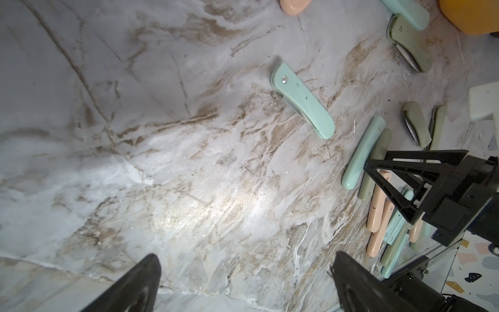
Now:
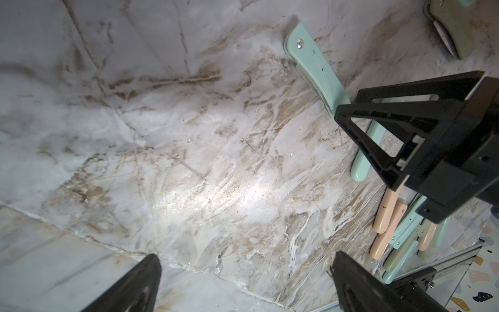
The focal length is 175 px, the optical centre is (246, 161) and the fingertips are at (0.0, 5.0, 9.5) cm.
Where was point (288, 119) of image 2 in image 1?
[281, 142]
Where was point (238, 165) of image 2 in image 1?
[240, 189]
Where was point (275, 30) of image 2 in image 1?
[262, 68]
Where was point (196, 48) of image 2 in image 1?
[194, 92]
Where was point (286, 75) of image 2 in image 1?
[276, 105]
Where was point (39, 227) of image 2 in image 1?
[54, 275]
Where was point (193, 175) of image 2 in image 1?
[198, 204]
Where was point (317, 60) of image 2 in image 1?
[300, 91]
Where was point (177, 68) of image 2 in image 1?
[178, 111]
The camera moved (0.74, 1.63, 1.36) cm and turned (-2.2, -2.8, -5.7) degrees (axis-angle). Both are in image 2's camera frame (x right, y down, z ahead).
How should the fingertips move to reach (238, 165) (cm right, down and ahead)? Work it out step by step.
Same point in image 1: (240, 189)
Lens distortion: small, but non-square pixels can throw off triangulation
Depth ≈ 16.9 cm
Right of the camera = (x - centre x) × depth / focal length = (238 - 246) × 16.9 / 175 = -0.8 cm
Down from the camera = (y - centre y) × depth / focal length = (165 - 161) × 16.9 / 175 = 0.4 cm
Offset = (right, down, depth) - fingertips = (-0.8, 0.4, 16.9) - (0.0, 5.0, 9.5) = (-0.8, -4.6, 7.4) cm
Would closing now pinch that exact spot? no
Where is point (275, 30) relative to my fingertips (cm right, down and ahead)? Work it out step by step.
Same point in image 1: (262, 68)
Lens distortion: small
Corrected for the turn = (262, 68) rotated by (2.2, 2.8, 5.7) degrees = (281, 61)
Shift in y = 61 - 30 = 31 px
Pixels from centre = 61 - 161 = -100 px
Depth = (focal length × move down - pixels from centre × move ahead) / shift = (175 × 1.63 - (-100) × 1.36) / 31 = (285.25 - (-136)) / 31 = 421.25 / 31 = 13.6 cm
Right of the camera ≈ 2.2 cm
Down from the camera ≈ -9.6 cm
Offset = (right, down, depth) - fingertips = (2.2, -9.6, 13.6) - (0.0, 5.0, 9.5) = (2.2, -14.6, 4.1) cm
Would closing now pinch that exact spot? no
